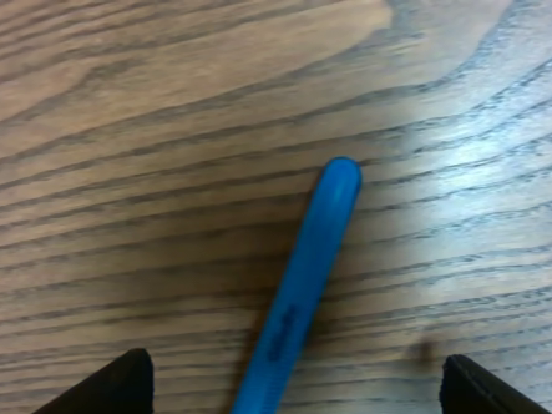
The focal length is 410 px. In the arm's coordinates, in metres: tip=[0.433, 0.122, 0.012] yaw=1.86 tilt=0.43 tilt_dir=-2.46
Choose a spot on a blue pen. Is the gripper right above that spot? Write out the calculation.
Blue pen: pixel (305, 287)
Going straight down, the gripper lands at: (302, 357)
Offset right in the image ≈ 0.000 m
Offset up in the image ≈ 0.019 m
Image right, in the arm's axes = (cos(yaw), sin(yaw)) = (cos(1.86), sin(1.86)) = (-0.285, 0.958)
Image up, in the arm's axes = (-sin(yaw), cos(yaw)) = (-0.958, -0.285)
Move = offset right * image right + offset up * image up = 0.000 * (-0.285, 0.958) + 0.019 * (-0.958, -0.285) = (-0.018, -0.005) m
Goal = tip + move = (0.433, 0.122) + (-0.018, -0.005) = (0.415, 0.117) m
Length of the move = sqrt((-0.018)^2 + (-0.005)^2) = 0.019 m
Lined up (within 0.02 m)? 0.019 < 0.02, so yes
